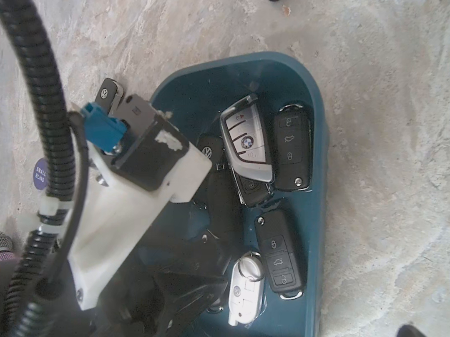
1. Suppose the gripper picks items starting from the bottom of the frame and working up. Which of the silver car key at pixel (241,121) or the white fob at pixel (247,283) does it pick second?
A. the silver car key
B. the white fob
A
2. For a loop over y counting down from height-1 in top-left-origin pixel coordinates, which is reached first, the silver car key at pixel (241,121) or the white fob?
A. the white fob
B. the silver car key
A
